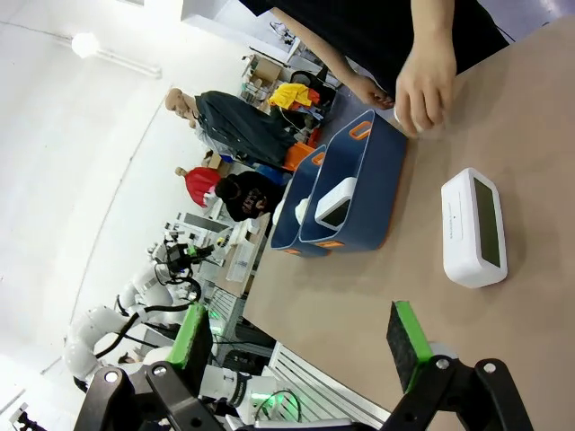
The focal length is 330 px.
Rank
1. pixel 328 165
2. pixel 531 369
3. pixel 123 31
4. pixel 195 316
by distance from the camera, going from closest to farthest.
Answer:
pixel 195 316
pixel 531 369
pixel 328 165
pixel 123 31

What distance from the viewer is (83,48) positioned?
2449mm

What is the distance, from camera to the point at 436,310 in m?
0.40

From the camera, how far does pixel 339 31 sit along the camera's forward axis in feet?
2.21

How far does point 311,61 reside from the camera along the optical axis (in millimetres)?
4035

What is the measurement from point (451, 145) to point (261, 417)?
956 mm

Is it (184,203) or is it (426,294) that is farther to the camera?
(184,203)

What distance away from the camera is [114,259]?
4.27 meters

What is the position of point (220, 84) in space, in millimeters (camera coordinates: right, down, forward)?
(-1069, -2158, 4765)

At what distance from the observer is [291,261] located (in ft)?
3.26

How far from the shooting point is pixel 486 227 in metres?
0.32

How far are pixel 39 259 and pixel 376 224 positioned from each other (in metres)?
4.90

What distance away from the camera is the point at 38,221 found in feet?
12.24

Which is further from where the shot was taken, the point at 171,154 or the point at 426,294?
the point at 171,154

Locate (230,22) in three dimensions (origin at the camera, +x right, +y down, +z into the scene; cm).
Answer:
(-78.0, -267.7, 378.4)

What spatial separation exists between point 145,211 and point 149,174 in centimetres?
56.5

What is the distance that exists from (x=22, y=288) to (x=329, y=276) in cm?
487.8
